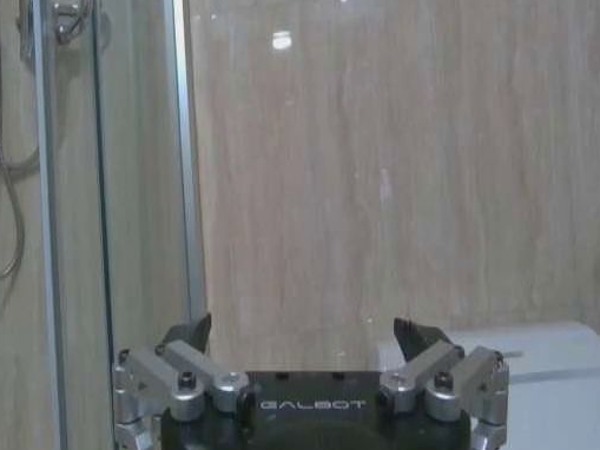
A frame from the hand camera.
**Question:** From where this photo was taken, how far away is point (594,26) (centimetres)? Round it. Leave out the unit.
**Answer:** 90

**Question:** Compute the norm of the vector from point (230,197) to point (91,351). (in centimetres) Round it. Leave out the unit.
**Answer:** 45

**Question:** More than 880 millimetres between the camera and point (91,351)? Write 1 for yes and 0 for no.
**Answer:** 0

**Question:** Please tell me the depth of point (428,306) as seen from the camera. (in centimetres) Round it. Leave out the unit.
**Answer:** 86

